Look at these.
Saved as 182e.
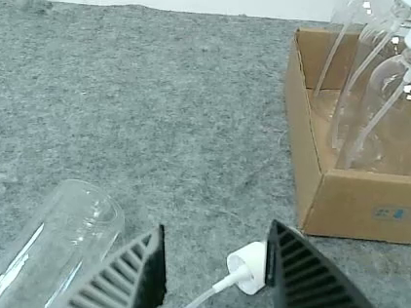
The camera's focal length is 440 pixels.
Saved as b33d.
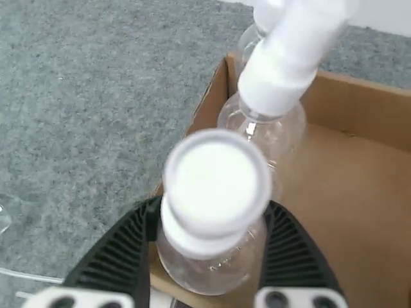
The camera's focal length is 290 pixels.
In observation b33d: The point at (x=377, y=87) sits 18.5 centimeters from the camera.
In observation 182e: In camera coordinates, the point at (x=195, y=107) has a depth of 35.5 centimeters.
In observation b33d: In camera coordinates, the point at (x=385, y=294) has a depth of 17.5 centimeters.
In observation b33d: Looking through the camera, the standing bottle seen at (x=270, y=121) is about 12.4 centimeters away.
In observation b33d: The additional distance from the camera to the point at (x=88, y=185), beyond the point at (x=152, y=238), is 12.9 centimeters.
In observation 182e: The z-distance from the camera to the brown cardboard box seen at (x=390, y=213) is 23.9 centimeters.
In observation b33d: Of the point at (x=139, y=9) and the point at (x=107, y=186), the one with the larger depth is the point at (x=139, y=9).
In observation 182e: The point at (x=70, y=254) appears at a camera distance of 25.3 centimeters.
